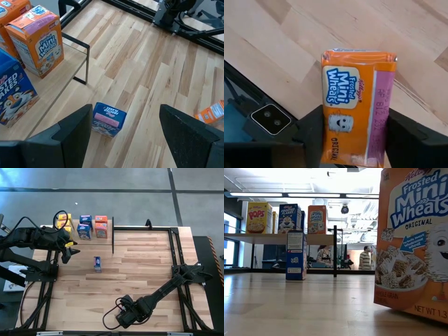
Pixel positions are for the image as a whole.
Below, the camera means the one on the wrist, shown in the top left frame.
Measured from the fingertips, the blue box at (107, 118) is 224 millimetres away.
